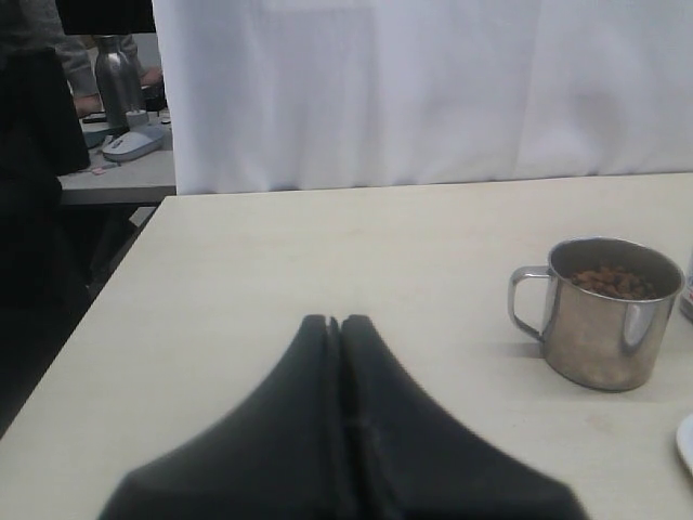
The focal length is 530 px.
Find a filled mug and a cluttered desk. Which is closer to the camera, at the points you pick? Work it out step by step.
Filled mug: pixel (606, 314), depth ≈ 34.1 cm
Cluttered desk: pixel (119, 168), depth ≈ 86.7 cm
Compare the depths: 34.1 < 86.7
Closer to the camera: filled mug
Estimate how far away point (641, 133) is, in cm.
65.9
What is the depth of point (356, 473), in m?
0.08
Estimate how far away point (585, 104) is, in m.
0.64
